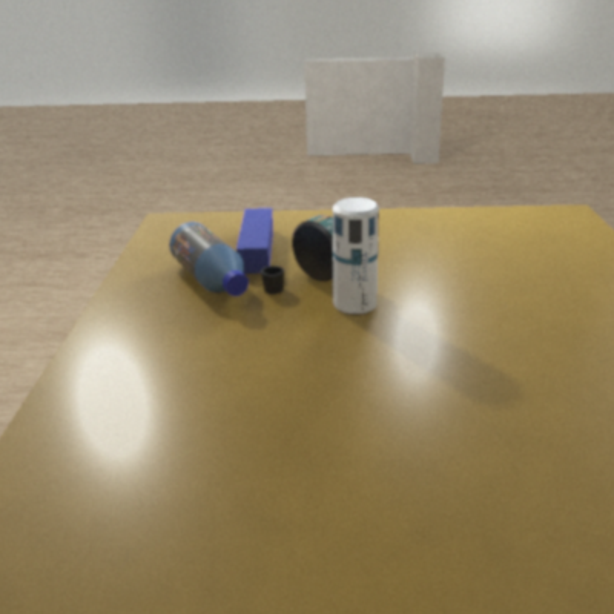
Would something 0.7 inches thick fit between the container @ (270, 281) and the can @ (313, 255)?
Yes.
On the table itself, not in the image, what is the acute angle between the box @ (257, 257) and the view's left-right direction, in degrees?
89
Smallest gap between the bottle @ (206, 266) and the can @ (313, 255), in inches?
2.8
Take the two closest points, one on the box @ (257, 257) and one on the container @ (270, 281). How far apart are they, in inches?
1.4
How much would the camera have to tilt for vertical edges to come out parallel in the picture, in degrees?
29
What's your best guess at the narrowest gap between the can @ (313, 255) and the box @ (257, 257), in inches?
1.3
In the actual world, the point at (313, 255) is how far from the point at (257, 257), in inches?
3.3
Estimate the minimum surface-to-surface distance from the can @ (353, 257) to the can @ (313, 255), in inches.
0.9
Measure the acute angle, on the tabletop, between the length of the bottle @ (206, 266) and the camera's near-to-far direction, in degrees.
30
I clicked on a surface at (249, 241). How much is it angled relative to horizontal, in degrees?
2
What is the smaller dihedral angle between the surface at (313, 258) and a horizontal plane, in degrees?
90
